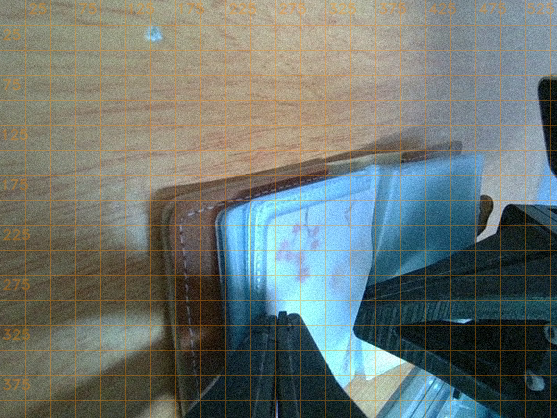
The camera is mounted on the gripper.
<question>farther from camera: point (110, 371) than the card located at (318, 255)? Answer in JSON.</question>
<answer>{"result": false}</answer>
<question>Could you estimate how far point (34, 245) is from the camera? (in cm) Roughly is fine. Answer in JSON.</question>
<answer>{"result_cm": 6}</answer>
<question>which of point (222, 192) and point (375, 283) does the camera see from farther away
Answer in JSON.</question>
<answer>{"result": "point (375, 283)"}</answer>
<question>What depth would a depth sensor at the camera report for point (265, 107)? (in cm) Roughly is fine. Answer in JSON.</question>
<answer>{"result_cm": 9}</answer>
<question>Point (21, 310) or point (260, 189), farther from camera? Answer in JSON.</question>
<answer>{"result": "point (260, 189)"}</answer>
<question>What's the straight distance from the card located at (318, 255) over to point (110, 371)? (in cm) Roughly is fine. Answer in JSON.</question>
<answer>{"result_cm": 6}</answer>
